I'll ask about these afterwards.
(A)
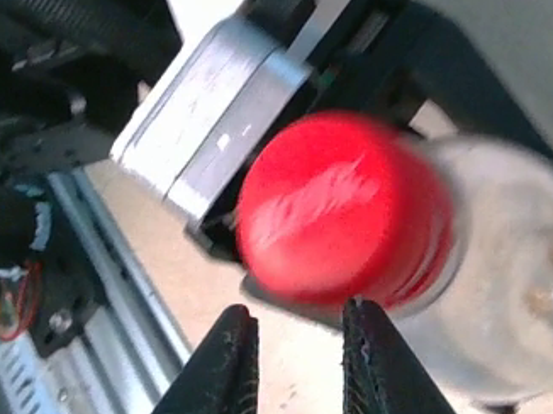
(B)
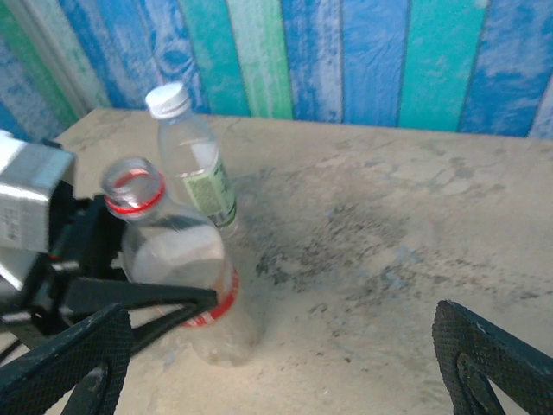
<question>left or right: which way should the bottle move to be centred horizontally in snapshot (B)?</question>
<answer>right</answer>
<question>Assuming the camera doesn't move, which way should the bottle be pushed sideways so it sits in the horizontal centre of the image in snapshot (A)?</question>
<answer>left</answer>
